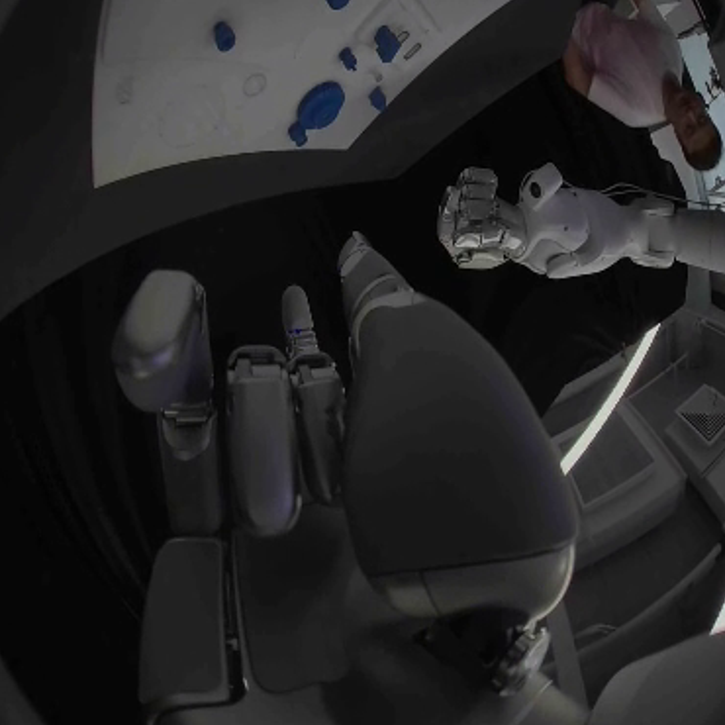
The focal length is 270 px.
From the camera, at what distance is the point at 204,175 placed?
247 mm

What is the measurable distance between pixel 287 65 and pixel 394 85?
0.194 m

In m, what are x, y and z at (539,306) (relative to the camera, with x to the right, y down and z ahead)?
(0.725, -0.173, 0.921)

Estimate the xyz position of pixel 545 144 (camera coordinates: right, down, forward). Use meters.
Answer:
(0.811, -0.756, 0.826)

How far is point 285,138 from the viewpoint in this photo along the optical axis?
0.916ft

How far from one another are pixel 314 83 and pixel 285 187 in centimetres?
20.8

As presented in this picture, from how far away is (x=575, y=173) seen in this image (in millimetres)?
858

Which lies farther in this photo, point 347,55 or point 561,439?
point 561,439

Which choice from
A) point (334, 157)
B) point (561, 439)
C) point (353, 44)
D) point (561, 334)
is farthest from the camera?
point (561, 439)

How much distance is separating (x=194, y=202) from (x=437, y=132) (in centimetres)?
59.9

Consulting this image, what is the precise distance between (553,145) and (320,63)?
123.0 centimetres

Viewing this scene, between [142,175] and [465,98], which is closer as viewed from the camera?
[142,175]

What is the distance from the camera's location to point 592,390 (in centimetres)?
212.5

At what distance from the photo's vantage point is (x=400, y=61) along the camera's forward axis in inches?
9.27

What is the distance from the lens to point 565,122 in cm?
80.0

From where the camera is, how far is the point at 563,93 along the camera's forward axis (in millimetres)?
721

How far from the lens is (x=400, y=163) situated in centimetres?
66.3

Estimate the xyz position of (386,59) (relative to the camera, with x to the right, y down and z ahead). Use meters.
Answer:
(0.024, -0.240, 0.191)

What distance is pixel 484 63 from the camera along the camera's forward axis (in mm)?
318

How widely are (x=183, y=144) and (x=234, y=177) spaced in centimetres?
11.8

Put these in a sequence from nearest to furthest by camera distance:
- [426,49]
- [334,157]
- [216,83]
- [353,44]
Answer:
[216,83], [353,44], [426,49], [334,157]

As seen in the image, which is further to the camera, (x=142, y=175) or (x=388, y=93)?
(x=388, y=93)

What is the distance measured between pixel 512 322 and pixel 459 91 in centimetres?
71.7
